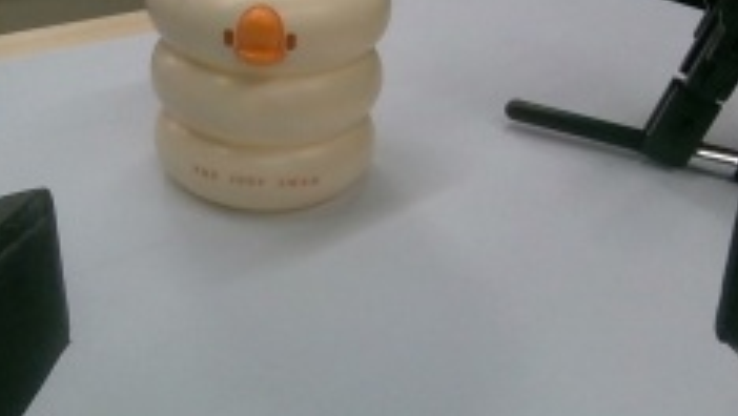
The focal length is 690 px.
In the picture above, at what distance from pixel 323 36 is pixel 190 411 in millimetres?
140

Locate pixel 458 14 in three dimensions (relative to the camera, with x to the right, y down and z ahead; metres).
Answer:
(0.071, -0.155, 0.542)

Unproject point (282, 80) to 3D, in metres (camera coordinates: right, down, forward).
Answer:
(-0.034, -0.049, 0.260)

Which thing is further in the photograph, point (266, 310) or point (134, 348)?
point (266, 310)

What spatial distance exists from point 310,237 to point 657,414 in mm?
142

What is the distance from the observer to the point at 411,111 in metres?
0.395

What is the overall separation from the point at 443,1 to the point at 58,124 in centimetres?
34.3

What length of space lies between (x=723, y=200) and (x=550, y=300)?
0.441 feet

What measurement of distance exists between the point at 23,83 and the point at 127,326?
215 millimetres

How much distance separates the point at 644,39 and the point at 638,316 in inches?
12.94

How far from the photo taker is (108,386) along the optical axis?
0.707 feet

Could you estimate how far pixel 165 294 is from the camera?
25.1 cm

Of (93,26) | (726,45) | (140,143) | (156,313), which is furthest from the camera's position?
(93,26)

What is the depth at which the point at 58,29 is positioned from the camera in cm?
50.2

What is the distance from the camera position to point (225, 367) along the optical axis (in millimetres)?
227

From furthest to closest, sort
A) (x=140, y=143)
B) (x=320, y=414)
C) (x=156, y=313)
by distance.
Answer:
1. (x=140, y=143)
2. (x=156, y=313)
3. (x=320, y=414)

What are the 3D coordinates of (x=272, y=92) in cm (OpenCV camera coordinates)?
(-3.7, -4.5, 26.1)

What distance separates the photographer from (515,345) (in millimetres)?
250

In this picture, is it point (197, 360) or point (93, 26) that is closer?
point (197, 360)

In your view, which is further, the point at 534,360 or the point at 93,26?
the point at 93,26

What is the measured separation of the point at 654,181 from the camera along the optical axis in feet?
1.167

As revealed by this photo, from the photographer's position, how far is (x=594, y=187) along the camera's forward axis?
0.345m

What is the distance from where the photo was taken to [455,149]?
363 mm
